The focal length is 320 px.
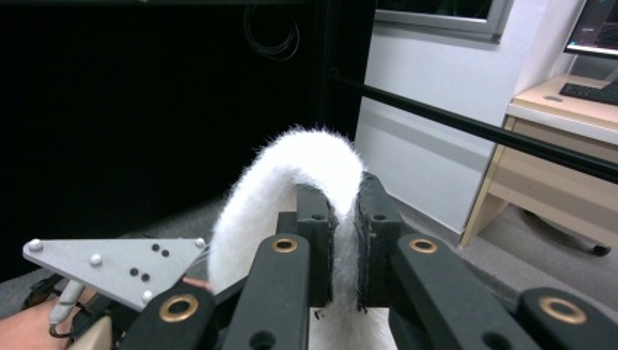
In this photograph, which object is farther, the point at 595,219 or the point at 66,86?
the point at 595,219

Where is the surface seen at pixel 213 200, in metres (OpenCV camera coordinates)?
(-0.528, 0.144, 1.763)

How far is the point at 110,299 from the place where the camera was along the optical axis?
7.12 inches

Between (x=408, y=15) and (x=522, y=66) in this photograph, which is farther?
(x=408, y=15)

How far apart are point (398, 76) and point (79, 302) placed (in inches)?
57.11

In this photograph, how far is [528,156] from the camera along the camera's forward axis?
1.180 metres

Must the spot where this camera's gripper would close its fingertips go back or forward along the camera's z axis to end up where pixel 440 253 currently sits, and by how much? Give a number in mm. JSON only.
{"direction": "back", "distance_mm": 45}

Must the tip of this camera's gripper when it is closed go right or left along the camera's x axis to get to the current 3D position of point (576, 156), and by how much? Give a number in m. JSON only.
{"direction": "right", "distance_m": 0.677}

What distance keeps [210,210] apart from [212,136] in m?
0.471

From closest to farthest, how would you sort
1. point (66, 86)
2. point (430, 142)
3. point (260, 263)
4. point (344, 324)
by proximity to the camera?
point (260, 263)
point (344, 324)
point (66, 86)
point (430, 142)

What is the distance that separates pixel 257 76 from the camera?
1.394 meters

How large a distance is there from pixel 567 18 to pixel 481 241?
98.0 centimetres

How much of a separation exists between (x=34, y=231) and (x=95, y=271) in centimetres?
124.5

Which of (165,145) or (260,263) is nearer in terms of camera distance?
(260,263)

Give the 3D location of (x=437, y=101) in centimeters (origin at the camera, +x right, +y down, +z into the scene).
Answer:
(54.3, -30.7, 132.5)

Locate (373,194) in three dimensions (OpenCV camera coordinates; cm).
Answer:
(1.9, 0.6, 9.2)

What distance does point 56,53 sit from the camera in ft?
2.953

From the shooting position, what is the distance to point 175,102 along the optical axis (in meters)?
1.218

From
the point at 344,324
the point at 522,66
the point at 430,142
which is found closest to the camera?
the point at 344,324

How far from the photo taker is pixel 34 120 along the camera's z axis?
3.087ft

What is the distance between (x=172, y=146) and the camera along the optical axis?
1.307 metres

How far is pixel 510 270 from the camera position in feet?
4.517

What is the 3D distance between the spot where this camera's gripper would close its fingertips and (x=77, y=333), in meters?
0.189

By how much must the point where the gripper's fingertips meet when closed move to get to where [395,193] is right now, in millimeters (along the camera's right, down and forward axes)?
(459, 93, 1587)

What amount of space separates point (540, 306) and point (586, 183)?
1.369m

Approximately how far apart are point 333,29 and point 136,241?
1257 millimetres

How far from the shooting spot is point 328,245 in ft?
0.269
